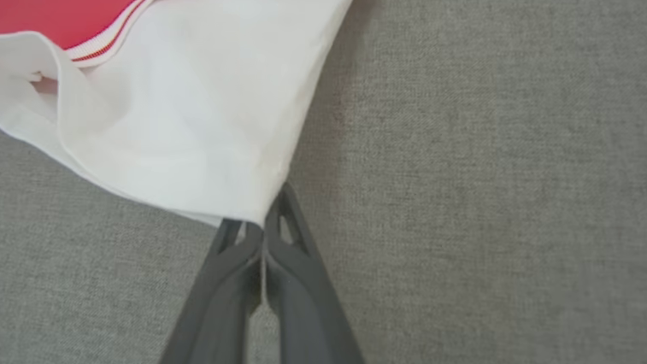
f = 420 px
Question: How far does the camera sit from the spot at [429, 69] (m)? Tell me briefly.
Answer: The spot at [429, 69] appears at a camera distance of 0.159 meters.

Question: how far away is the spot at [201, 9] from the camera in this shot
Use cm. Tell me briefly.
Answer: The spot at [201, 9] appears at a camera distance of 15.9 centimeters.

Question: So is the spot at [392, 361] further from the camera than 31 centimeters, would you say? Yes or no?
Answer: no

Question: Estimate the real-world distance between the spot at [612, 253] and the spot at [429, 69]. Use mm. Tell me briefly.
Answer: The straight-line distance between the spot at [612, 253] and the spot at [429, 69] is 81 millimeters.

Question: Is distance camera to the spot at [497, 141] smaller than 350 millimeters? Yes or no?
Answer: yes

